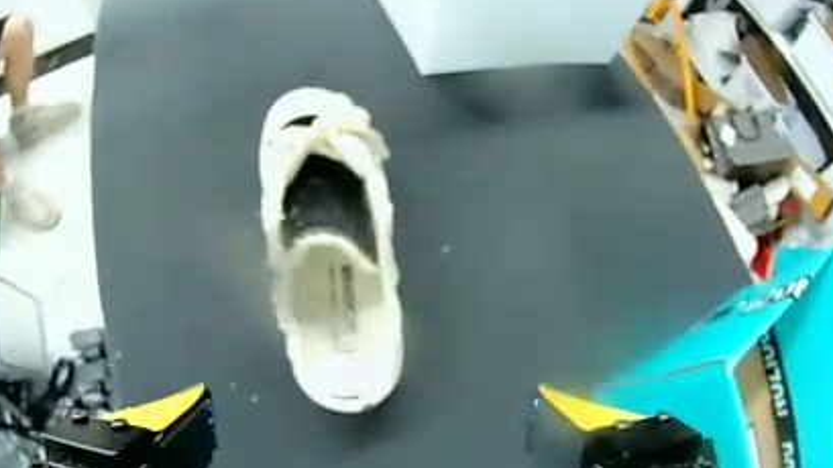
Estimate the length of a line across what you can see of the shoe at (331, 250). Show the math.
Actual span ≈ 7.8 cm
Edges: (267, 256), (395, 245)
Span in the image = √((395 − 267)² + (256 − 245)²) = 128 px
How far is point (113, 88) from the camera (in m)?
0.39
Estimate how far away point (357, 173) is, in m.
0.29
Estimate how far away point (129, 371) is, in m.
0.29
